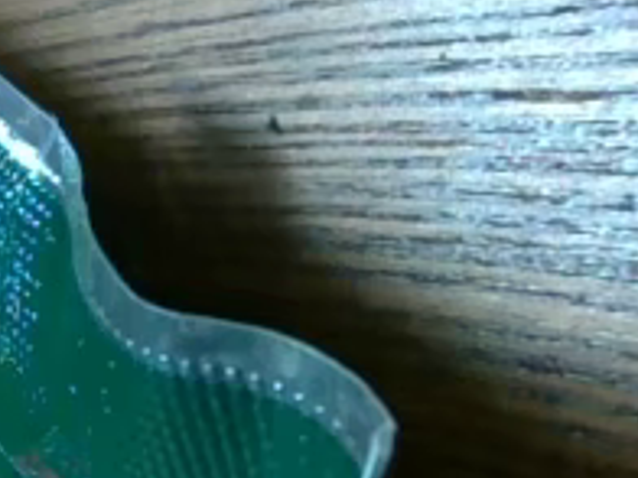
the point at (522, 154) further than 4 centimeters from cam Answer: yep
